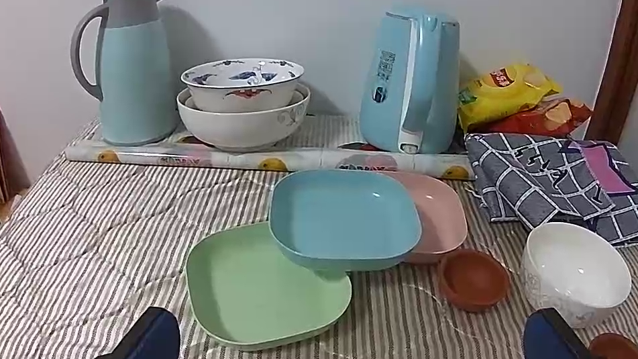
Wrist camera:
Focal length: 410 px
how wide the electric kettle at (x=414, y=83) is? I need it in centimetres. 13.2 centimetres.
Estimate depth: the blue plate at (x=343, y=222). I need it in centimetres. 41.5 centimetres.
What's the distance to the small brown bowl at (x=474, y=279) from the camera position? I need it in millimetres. 398 millimetres.
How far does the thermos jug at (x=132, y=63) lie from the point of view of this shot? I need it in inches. 19.9 inches.
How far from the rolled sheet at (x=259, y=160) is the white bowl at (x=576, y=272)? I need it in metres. 0.408 metres.
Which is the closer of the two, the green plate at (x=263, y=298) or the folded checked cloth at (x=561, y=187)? The green plate.
